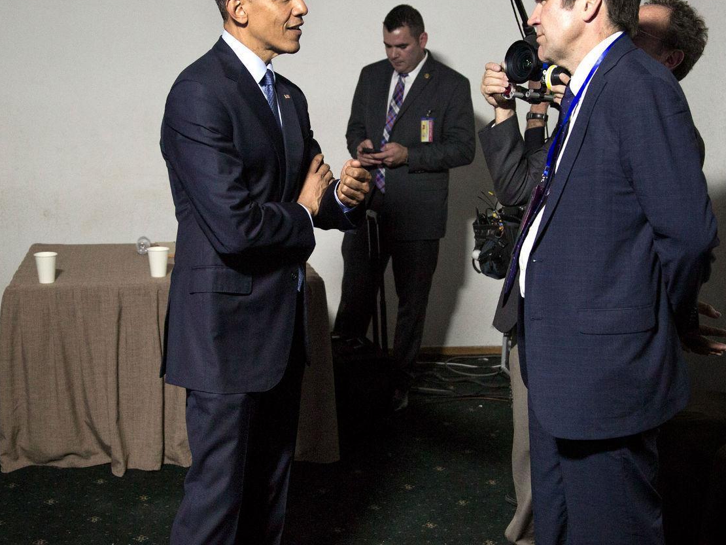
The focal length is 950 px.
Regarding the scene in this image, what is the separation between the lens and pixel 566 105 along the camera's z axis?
74.8 inches

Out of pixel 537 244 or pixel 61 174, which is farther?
pixel 61 174

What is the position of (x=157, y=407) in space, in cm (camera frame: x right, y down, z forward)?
(-75, 50, 357)

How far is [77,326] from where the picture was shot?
3.48 metres

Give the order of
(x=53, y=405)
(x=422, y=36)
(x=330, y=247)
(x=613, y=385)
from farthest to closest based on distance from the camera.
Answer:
1. (x=330, y=247)
2. (x=422, y=36)
3. (x=53, y=405)
4. (x=613, y=385)

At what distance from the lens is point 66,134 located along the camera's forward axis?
481 centimetres

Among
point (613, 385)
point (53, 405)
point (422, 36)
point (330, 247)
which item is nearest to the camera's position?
point (613, 385)

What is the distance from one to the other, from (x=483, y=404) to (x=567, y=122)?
8.82 ft

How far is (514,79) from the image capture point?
2.08m

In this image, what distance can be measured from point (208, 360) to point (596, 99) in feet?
3.01

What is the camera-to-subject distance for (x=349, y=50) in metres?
4.95

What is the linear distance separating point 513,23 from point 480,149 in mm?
700

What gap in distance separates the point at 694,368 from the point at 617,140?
284cm

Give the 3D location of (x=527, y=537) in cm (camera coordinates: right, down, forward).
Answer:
(48, 77, 276)

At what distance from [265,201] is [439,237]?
2.38 metres

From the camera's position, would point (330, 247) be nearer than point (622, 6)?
No

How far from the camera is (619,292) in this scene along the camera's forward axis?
1732mm

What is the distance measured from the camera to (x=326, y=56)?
16.3 feet

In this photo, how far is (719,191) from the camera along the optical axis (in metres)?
4.08

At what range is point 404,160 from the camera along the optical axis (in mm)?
4106

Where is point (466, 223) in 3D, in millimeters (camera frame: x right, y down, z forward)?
(562, -267, 5135)

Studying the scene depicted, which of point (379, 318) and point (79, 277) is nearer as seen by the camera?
point (79, 277)

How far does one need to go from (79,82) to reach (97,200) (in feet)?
1.92
